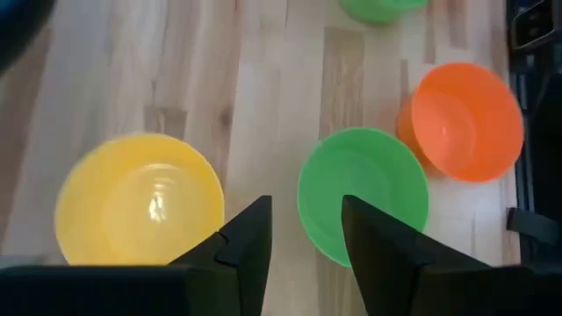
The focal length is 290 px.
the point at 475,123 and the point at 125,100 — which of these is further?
the point at 475,123

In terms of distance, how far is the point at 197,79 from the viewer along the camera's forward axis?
280 millimetres

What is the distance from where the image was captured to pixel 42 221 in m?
0.240

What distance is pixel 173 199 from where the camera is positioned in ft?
0.842

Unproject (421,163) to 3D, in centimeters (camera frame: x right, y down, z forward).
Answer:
(13.5, 0.3, 27.6)

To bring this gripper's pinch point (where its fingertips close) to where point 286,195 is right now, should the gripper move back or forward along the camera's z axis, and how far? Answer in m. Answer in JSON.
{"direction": "forward", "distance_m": 0.168}

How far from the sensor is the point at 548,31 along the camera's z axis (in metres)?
0.302

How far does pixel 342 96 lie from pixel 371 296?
25.0cm

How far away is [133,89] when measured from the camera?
268mm

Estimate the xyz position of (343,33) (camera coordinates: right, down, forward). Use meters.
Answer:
(0.068, -0.141, 0.314)

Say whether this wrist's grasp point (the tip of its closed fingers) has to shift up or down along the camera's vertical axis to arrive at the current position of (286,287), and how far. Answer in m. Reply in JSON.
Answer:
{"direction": "down", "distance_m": 0.099}

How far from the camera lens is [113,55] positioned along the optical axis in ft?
0.886

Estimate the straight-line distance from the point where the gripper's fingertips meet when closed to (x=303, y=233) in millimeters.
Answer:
173

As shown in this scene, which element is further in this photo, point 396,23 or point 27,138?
point 396,23

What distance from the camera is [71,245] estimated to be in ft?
0.662

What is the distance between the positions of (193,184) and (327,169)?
0.129 meters

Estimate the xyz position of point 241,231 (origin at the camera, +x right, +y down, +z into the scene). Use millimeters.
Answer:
(-11, 19, 75)

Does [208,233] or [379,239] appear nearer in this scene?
[379,239]

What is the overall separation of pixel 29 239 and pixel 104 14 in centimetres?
21.6

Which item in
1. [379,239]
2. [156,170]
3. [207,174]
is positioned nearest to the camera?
[379,239]

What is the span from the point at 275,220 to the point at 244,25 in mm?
203

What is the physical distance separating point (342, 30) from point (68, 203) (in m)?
0.305

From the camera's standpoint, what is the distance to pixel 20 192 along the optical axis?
0.789ft

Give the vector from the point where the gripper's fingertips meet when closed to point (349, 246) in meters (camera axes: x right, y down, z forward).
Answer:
(0.013, 0.010, -0.011)

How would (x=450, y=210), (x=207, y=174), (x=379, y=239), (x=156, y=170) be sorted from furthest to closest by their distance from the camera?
(x=450, y=210)
(x=156, y=170)
(x=207, y=174)
(x=379, y=239)

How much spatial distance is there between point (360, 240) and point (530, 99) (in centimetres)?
37.6

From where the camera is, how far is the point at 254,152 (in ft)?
0.913
